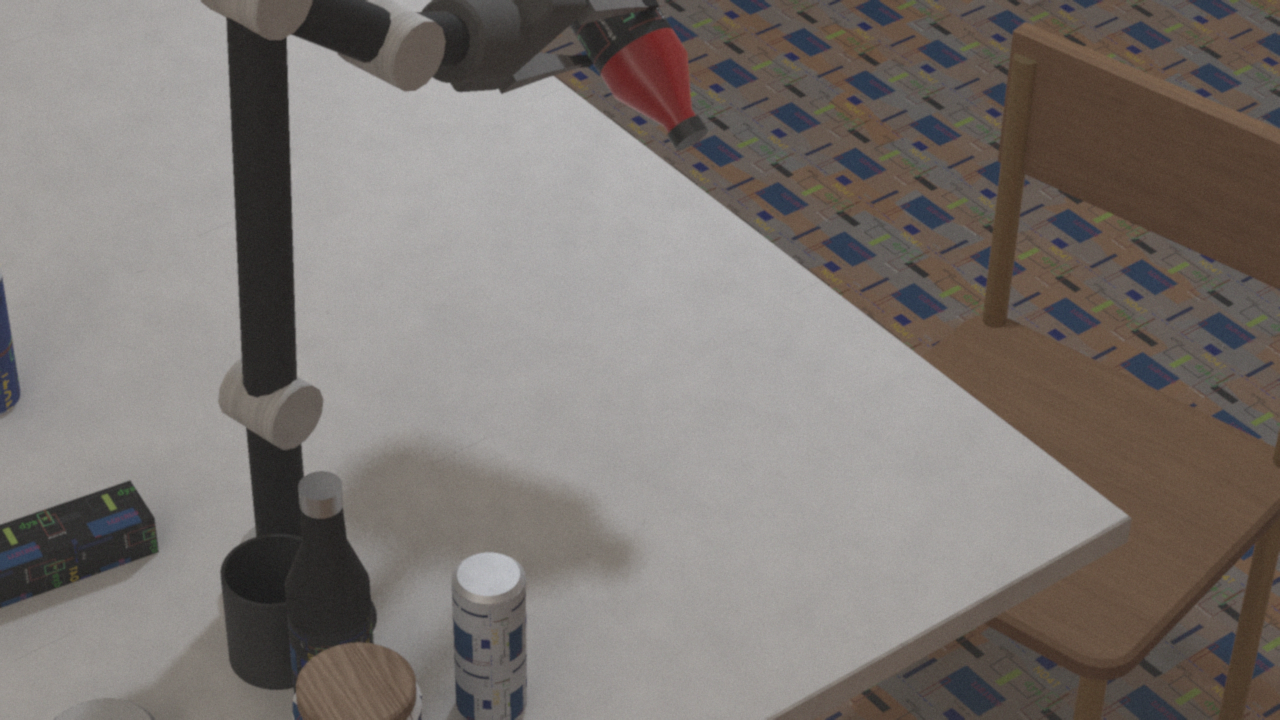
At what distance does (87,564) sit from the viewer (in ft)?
7.187

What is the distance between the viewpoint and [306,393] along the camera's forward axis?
2.072 meters

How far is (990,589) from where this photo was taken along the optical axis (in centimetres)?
220.6

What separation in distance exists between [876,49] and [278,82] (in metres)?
2.720

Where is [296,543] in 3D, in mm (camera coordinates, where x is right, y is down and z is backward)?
(-257, 137, -2114)

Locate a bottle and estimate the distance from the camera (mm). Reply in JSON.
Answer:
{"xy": [325, 577], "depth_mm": 1968}

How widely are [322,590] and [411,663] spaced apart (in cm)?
18.3

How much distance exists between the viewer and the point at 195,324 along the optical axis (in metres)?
2.446

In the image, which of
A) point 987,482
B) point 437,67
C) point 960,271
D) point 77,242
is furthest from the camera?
point 960,271

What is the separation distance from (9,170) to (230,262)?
0.258 metres

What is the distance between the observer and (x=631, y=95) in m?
2.221

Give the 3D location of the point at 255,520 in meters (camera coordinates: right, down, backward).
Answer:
(-0.293, 0.122, -2.153)

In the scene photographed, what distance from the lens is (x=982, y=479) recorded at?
7.568 feet

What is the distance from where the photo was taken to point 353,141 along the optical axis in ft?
8.740

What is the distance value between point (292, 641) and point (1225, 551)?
1.278m

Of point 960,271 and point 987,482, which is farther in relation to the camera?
point 960,271

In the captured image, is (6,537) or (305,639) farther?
(6,537)

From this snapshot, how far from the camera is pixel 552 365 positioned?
2.411 metres
